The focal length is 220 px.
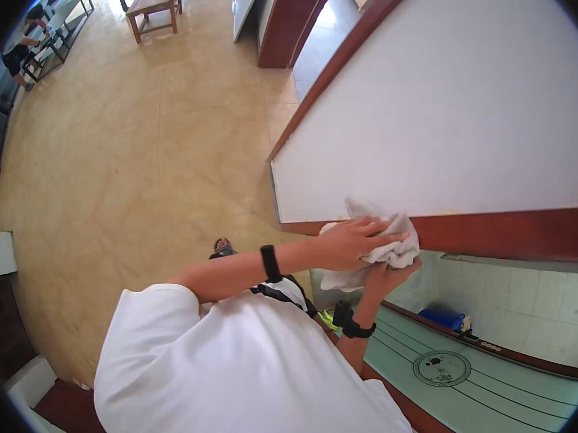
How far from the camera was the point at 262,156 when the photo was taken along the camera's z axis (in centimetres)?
144.8

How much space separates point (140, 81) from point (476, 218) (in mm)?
1964

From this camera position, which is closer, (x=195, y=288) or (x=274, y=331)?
(x=274, y=331)

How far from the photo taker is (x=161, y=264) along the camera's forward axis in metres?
1.286

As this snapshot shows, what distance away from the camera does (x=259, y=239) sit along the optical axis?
1.364 meters

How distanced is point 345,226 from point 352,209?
0.111 meters

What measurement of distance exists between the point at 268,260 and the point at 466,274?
2236mm

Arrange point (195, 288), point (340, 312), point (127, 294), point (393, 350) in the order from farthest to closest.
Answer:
point (393, 350) → point (340, 312) → point (195, 288) → point (127, 294)

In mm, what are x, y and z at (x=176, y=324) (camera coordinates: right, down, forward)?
(-144, 136, 230)

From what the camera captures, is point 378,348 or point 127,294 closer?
point 127,294

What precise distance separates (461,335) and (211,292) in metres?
1.119

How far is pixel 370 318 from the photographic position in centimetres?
38.9

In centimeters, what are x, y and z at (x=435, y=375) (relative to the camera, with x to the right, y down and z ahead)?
(56.7, 62.5, 55.4)

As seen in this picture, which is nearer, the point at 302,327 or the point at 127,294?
the point at 127,294

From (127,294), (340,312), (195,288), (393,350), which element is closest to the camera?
(127,294)

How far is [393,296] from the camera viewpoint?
1.585 metres

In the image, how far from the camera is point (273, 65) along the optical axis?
1.370 m

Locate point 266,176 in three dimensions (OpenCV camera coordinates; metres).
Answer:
(-0.145, -0.263, 1.431)

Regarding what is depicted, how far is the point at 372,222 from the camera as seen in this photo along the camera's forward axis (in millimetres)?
380

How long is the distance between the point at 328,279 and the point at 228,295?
0.248 meters

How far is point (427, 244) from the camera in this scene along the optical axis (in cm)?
32.2

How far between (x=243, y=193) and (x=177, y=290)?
1144 mm

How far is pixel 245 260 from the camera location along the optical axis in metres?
0.350
